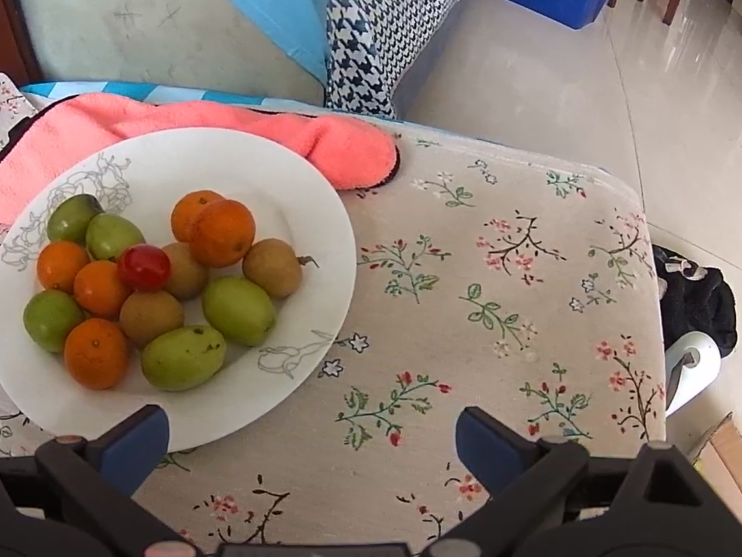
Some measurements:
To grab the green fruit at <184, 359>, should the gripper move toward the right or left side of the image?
left
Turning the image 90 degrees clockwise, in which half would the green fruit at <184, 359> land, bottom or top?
top
